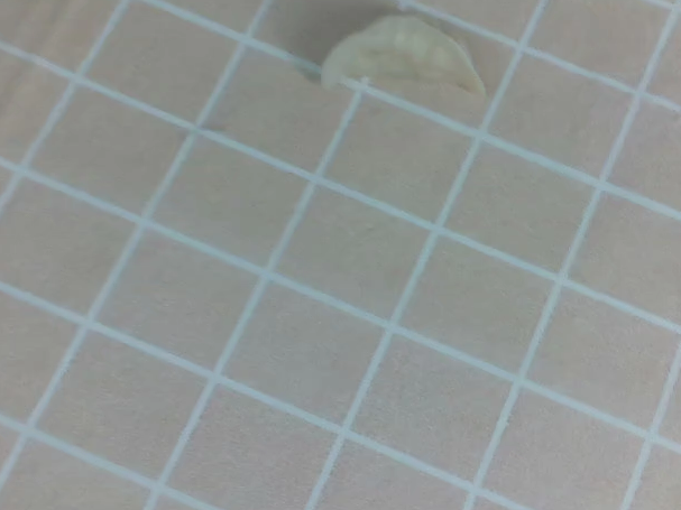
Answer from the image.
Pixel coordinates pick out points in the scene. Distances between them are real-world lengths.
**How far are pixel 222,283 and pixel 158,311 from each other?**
approx 2.4 centimeters

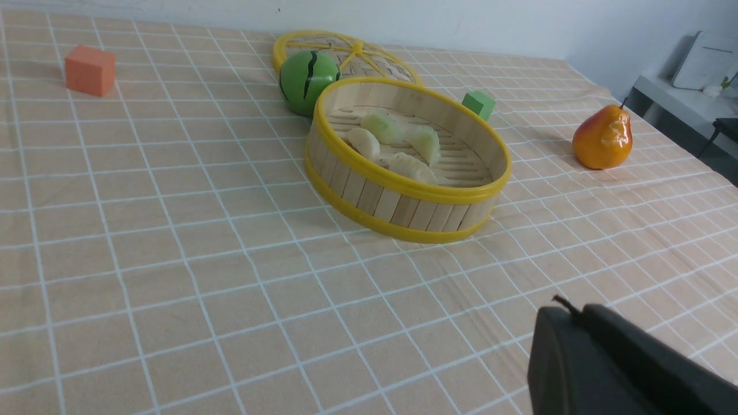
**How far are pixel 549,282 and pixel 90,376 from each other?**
approx 44.4 centimeters

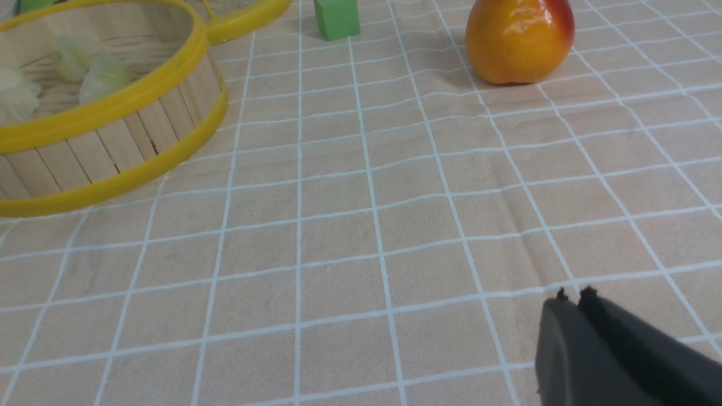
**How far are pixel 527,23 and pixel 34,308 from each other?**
approx 37.1 centimeters

